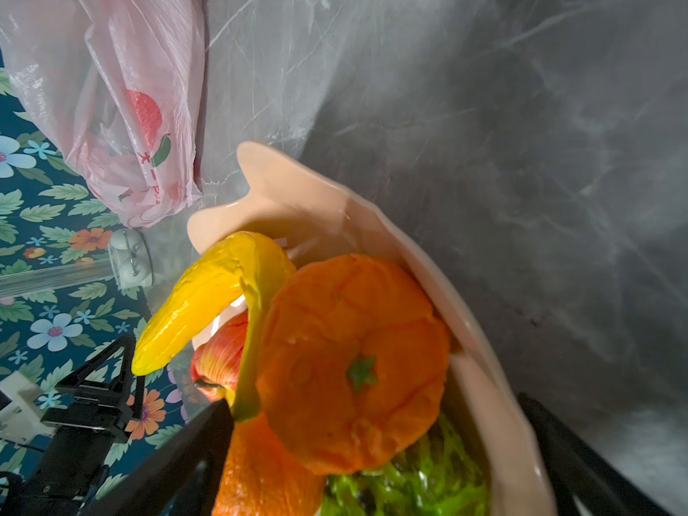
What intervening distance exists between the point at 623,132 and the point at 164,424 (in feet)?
3.124

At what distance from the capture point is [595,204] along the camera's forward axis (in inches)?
3.55

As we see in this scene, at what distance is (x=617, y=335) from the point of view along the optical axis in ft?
0.305

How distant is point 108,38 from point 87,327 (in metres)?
0.801

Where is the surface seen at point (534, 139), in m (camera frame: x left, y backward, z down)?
(-0.071, -0.100, -0.041)

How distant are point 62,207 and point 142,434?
51.1 cm

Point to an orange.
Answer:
[351,357]

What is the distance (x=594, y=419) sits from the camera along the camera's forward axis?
0.339 ft

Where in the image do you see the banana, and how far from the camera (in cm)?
(190, 312), 18.9 cm

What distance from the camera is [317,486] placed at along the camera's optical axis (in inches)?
4.16

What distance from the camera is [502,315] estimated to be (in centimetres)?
12.2

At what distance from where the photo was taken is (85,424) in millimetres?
355

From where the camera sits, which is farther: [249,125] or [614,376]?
[249,125]

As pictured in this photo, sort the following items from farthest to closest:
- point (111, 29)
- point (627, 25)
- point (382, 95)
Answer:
point (111, 29) > point (382, 95) > point (627, 25)

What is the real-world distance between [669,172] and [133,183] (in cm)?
52.8

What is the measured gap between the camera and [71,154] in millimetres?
440

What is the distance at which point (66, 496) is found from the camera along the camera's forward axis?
1.102ft

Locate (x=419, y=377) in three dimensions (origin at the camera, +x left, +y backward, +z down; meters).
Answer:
(-0.023, -0.085, 0.033)
